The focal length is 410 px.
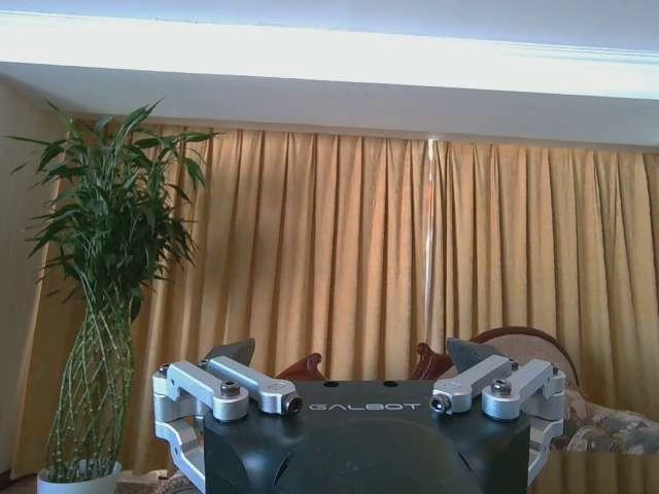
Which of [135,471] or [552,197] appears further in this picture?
[552,197]

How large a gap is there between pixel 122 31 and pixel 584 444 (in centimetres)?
280.8

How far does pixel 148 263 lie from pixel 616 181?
123.04 inches

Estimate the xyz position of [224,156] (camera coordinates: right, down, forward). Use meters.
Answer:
(-0.741, -0.665, 2.821)

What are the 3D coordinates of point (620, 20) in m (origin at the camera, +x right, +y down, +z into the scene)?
(1.349, -1.086, 1.883)

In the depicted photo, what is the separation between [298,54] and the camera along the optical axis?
2.060m

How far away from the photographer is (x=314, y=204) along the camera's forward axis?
9.179 ft

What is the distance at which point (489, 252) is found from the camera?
9.172ft

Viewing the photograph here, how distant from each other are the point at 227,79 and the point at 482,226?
6.212 ft

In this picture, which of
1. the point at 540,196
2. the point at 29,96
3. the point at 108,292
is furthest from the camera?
the point at 540,196

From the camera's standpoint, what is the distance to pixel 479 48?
2.074 m

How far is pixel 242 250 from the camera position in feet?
8.931

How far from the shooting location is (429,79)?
6.739 ft

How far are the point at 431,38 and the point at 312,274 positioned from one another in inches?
60.75

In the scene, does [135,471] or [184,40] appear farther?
[135,471]

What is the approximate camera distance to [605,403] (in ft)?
8.409

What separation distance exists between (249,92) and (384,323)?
64.35 inches

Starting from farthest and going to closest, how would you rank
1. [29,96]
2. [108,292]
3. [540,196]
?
[540,196], [29,96], [108,292]

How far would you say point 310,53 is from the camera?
2.062 m

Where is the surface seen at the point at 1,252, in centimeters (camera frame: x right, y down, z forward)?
(-188.5, 0.1, 229.8)

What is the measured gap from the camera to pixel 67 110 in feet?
8.306

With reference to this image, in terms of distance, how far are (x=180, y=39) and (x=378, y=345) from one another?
2091mm

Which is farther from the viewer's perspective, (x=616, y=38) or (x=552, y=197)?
(x=552, y=197)
